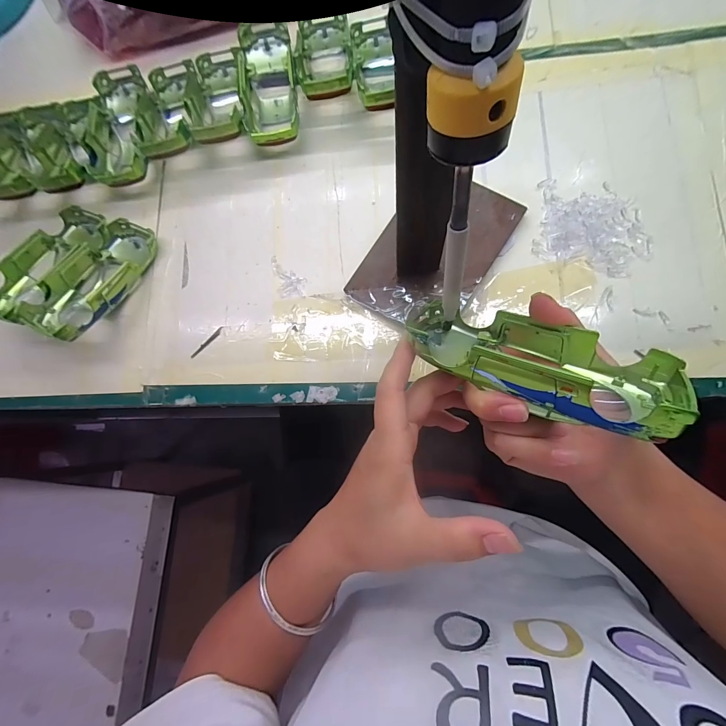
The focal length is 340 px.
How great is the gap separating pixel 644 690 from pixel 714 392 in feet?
0.737

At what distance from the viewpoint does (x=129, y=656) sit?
0.559 meters

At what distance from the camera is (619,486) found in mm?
204

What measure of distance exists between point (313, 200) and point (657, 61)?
13.79 inches

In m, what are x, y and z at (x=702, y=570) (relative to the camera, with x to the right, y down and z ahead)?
(0.202, 0.123, 0.205)

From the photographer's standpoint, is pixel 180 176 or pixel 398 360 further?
pixel 180 176

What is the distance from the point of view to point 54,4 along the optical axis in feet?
1.206

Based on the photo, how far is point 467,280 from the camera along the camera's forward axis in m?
0.302

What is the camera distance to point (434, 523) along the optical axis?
6.45 inches

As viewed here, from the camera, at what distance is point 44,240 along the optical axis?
34.7 cm

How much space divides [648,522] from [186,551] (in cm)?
81.5

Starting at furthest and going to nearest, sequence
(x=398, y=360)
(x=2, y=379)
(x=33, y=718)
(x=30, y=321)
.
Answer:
(x=33, y=718) → (x=2, y=379) → (x=30, y=321) → (x=398, y=360)

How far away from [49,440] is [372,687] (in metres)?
1.390

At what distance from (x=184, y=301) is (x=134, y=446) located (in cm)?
99.3

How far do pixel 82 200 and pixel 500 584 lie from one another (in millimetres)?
543

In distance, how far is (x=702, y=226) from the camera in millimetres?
299

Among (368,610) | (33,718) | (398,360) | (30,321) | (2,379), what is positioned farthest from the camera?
(33,718)

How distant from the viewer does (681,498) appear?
209 mm

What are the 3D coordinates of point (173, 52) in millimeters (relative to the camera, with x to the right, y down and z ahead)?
(-215, -353, 392)

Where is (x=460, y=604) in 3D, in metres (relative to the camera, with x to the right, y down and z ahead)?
(0.069, 0.171, 0.244)

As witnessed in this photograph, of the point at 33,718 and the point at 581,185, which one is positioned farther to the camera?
the point at 33,718

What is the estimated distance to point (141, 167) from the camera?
0.342m

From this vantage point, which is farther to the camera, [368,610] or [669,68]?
[669,68]
